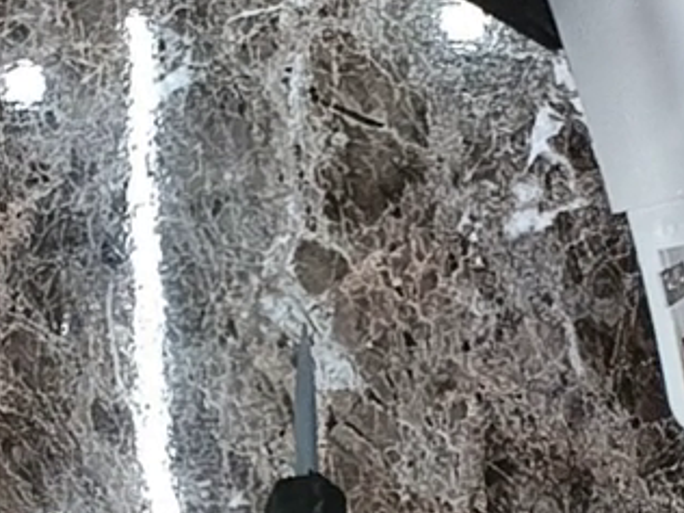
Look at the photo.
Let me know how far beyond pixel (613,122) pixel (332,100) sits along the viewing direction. ~139 millimeters.
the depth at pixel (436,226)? ~226 millimeters.
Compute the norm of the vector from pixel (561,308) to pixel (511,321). ~16 millimeters.
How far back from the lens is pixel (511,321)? ~221 millimeters.
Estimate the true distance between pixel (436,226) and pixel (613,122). ~133 millimeters.
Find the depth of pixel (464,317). ~222 millimeters.
